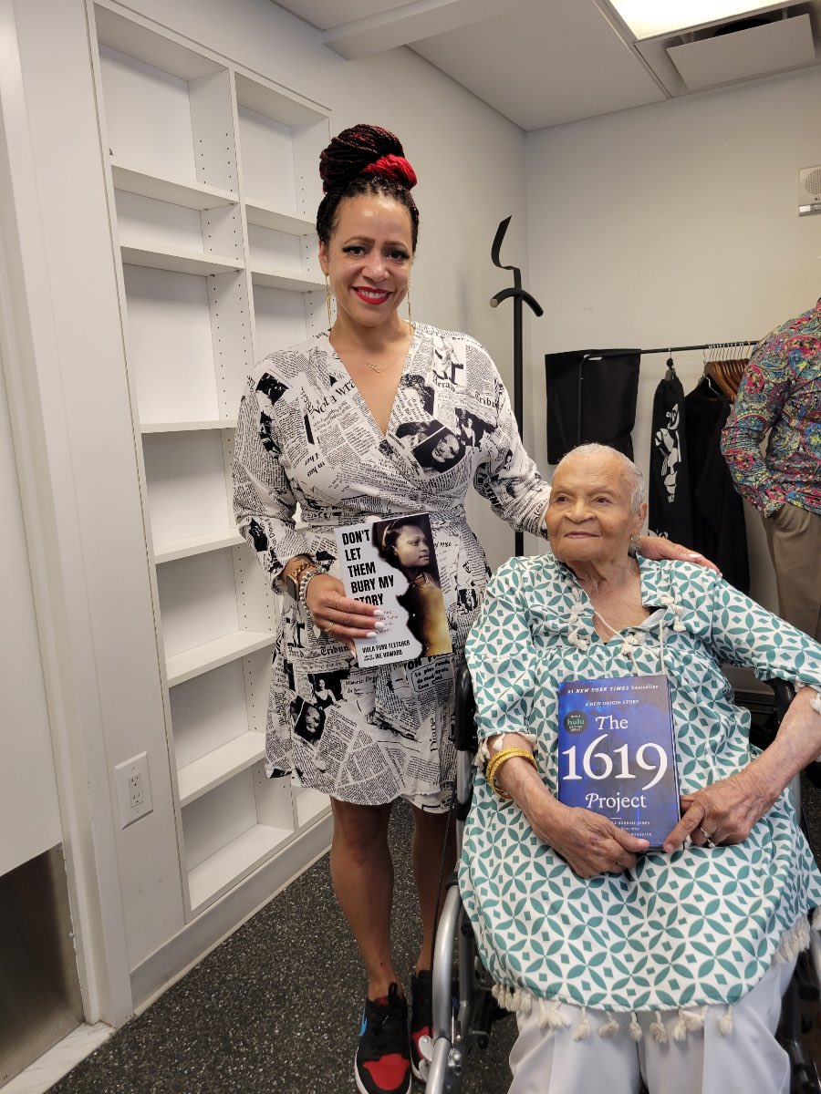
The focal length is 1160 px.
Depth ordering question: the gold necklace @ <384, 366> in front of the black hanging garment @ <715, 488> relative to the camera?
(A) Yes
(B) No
A

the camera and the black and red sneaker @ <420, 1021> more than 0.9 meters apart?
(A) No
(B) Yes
B

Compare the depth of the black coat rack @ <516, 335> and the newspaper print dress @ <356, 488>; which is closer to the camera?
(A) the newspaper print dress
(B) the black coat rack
A

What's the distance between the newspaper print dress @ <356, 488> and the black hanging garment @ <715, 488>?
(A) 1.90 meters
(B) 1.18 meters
A

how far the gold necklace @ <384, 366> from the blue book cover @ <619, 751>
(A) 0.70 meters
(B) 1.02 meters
A

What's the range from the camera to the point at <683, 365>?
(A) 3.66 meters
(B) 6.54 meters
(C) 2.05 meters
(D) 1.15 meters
A

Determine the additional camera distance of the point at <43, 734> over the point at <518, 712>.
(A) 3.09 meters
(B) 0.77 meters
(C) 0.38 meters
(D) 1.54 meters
C

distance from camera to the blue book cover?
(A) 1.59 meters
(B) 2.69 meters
A

